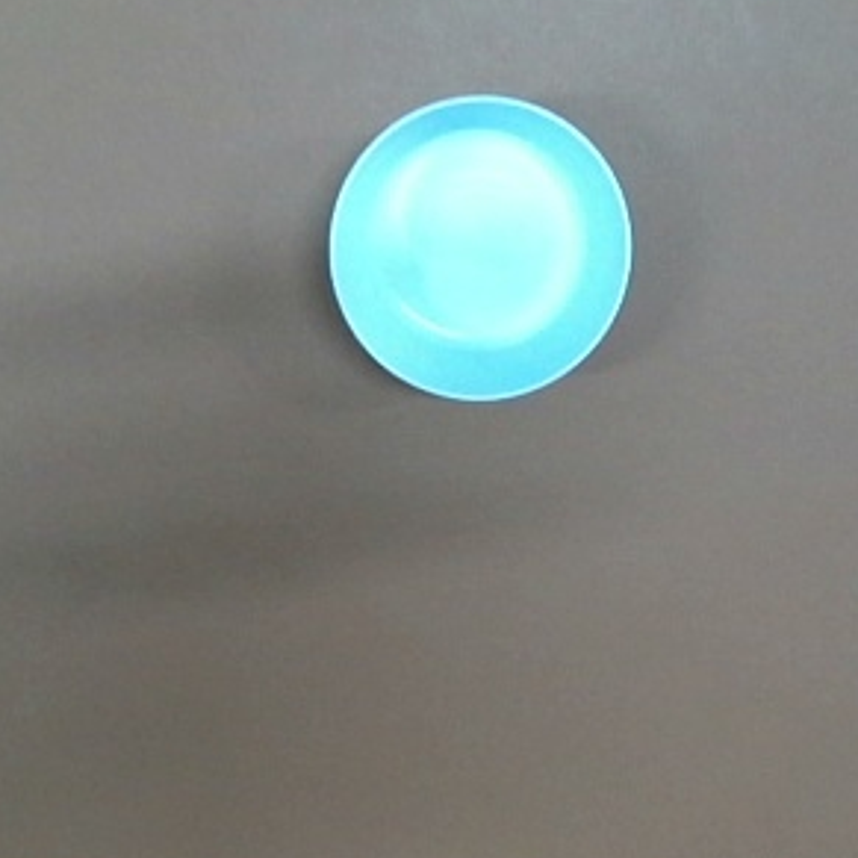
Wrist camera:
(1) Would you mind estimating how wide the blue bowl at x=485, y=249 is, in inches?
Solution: The blue bowl at x=485, y=249 measures 4.9 inches across.
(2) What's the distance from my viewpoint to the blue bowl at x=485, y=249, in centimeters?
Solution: The camera is separated from the blue bowl at x=485, y=249 by 48.7 centimeters.
